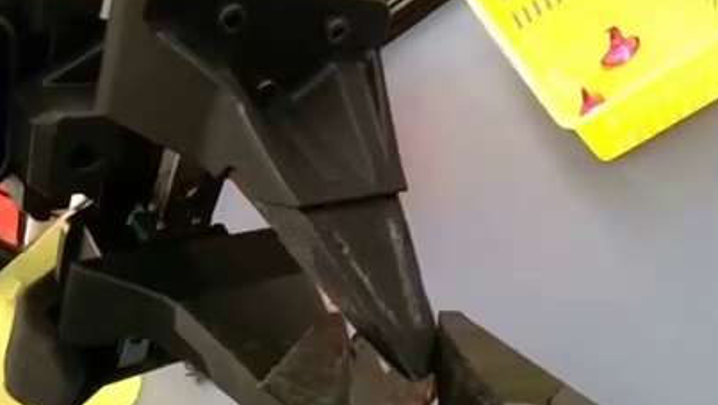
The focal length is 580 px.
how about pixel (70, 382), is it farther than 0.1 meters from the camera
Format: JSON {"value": true}
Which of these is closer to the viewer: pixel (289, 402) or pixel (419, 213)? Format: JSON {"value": "pixel (289, 402)"}
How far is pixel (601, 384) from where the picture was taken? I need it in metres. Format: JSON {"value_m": 0.264}
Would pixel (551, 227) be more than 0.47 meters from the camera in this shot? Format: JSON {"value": false}
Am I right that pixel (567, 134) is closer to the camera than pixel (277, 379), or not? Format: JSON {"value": false}
